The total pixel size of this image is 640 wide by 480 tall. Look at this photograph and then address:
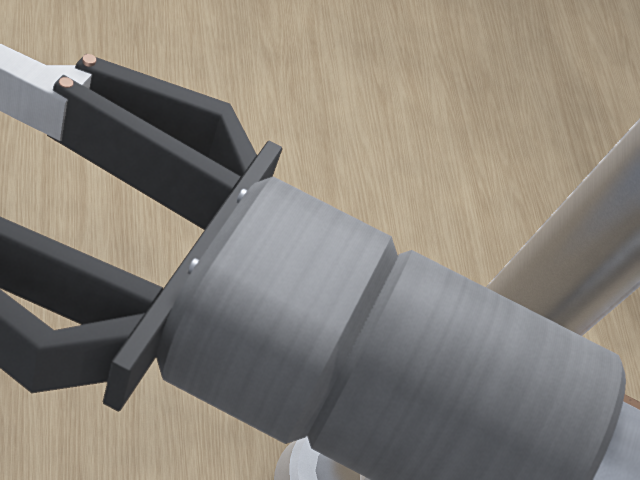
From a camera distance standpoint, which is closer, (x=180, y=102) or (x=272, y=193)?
(x=272, y=193)

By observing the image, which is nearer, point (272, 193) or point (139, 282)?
point (139, 282)

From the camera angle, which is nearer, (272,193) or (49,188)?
(272,193)

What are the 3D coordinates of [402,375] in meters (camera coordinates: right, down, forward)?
(0.023, 0.038, 0.302)

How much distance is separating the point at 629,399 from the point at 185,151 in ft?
1.770

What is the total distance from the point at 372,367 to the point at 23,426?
40.6 cm

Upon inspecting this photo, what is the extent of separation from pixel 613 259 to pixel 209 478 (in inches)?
14.07

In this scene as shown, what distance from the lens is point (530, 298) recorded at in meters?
0.453

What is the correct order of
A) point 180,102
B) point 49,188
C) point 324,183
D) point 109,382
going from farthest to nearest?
1. point 324,183
2. point 49,188
3. point 180,102
4. point 109,382

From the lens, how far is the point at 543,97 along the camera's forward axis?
0.992 metres

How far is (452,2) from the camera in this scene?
1.006m

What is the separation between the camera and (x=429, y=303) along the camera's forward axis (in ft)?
1.019

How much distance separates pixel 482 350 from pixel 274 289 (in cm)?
6.2

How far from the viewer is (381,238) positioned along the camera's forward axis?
33.6cm

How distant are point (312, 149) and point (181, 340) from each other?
0.552 metres

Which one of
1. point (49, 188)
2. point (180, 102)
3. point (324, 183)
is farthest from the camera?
point (324, 183)

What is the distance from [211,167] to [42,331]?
0.278ft

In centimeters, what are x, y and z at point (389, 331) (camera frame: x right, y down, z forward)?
(2.0, 2.6, 30.4)

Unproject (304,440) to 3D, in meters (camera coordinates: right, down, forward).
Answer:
(-0.010, 0.127, 0.683)

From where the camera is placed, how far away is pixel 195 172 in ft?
1.150

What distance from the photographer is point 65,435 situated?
0.658m

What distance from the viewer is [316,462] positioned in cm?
67.8

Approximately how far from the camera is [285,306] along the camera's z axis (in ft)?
1.010
